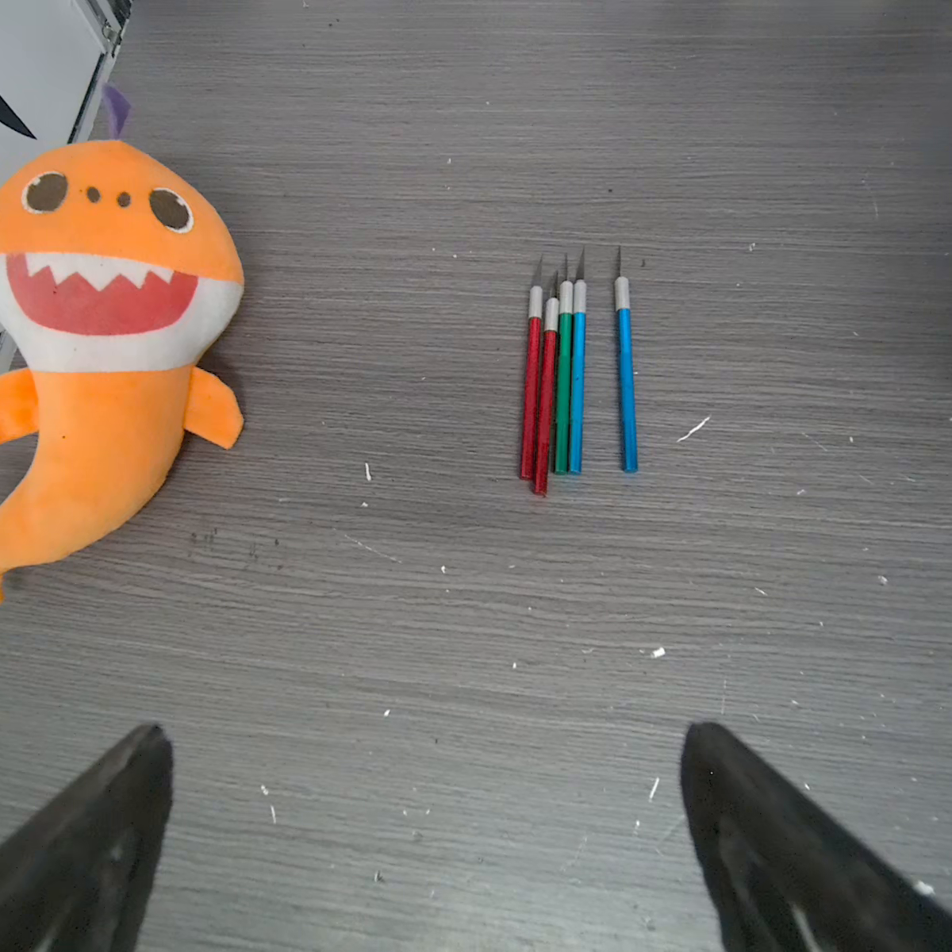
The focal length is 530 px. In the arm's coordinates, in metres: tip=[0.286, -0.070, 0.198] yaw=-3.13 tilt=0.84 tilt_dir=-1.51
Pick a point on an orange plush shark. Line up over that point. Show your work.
Orange plush shark: at (109, 272)
Going straight down, the gripper lands at: (438, 706)
Offset right in the picture ≈ -0.157 m
Offset up in the picture ≈ 0.185 m
Picture right, in the arm's axes = (cos(yaw), sin(yaw)) = (cos(-3.13), sin(-3.13)) = (-1.000, -0.012)
Picture up, in the arm's axes = (-sin(yaw), cos(yaw)) = (0.012, -1.000)
Move = offset right × picture right + offset up × picture up = -0.157 × (-1.000, -0.012) + 0.185 × (0.012, -1.000) = (0.159, -0.183) m
Target = tip + move = (0.286, -0.070) + (0.159, -0.183) = (0.445, -0.253) m
Distance to move = √(0.159² + (-0.183)²) = 0.242 m
Lined up before the move (within 0.02 m)? 0.242 ≥ 0.02, so no
